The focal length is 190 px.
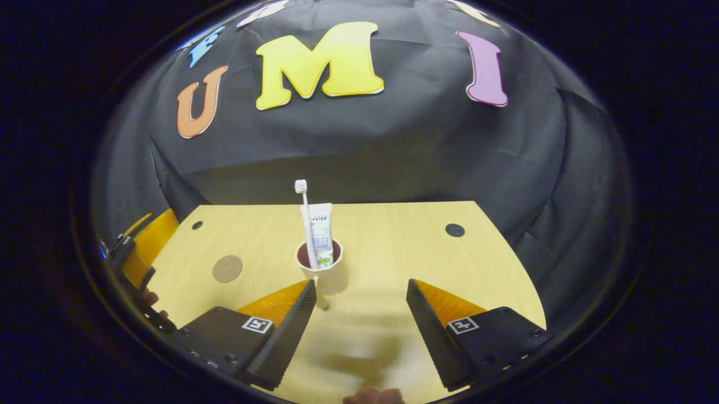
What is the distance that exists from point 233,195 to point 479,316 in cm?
77.2

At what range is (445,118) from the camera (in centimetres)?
37.6

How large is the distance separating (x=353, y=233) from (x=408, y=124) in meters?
0.350

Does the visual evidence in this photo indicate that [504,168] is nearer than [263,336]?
No

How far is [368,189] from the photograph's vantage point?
1.799ft

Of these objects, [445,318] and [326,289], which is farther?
[326,289]

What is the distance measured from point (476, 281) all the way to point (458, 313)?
291 millimetres

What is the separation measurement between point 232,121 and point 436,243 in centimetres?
72.0

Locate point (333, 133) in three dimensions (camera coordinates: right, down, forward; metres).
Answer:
(-0.060, -0.258, 0.439)

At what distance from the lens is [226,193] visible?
58.9 centimetres

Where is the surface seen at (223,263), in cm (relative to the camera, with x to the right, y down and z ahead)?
(-34.2, 12.9, 37.1)

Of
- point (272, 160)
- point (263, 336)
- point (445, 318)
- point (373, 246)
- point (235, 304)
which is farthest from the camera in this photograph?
point (272, 160)

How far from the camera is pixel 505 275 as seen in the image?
29.0cm

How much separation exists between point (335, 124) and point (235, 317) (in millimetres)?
492

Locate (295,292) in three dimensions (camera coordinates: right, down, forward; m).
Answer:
(-0.047, 0.063, 0.125)

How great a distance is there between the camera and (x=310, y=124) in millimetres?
427

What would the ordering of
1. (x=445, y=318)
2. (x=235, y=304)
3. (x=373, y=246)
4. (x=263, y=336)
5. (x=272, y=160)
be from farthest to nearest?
(x=272, y=160), (x=373, y=246), (x=235, y=304), (x=445, y=318), (x=263, y=336)

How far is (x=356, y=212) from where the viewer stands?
537 mm

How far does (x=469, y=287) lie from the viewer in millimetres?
292

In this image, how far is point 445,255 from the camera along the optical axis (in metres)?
0.374

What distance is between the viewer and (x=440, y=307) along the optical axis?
9.7 centimetres

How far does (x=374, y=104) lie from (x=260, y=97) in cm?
33.1
